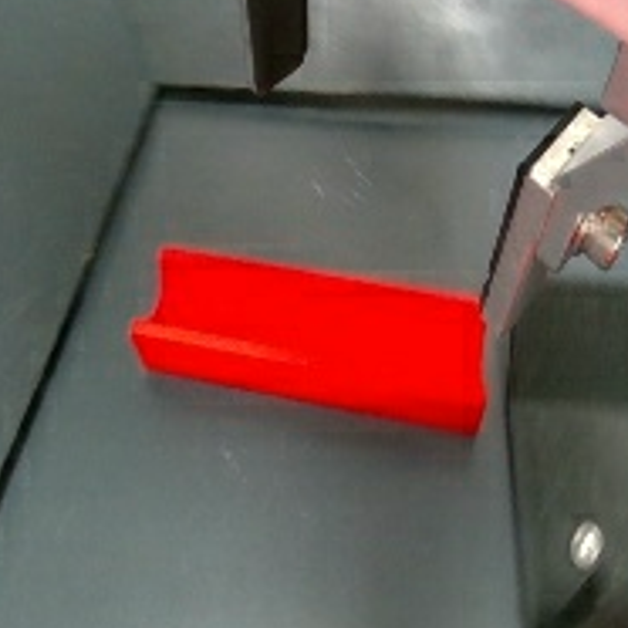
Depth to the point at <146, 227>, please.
Estimated at 28.8 cm.
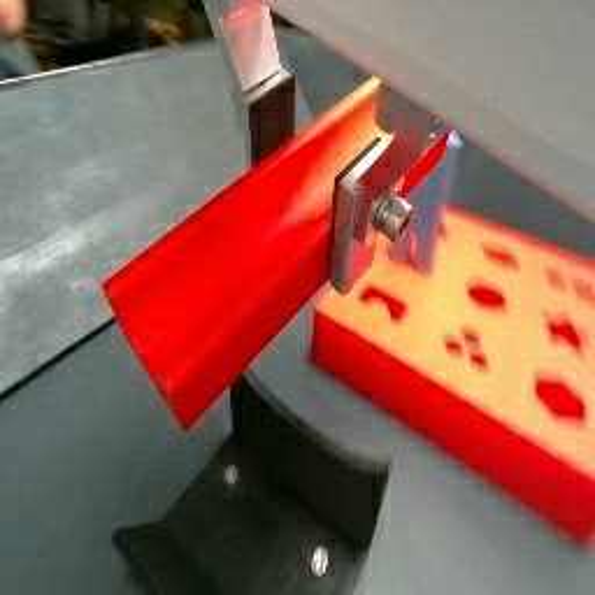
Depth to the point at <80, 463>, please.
Estimated at 27.3 cm.
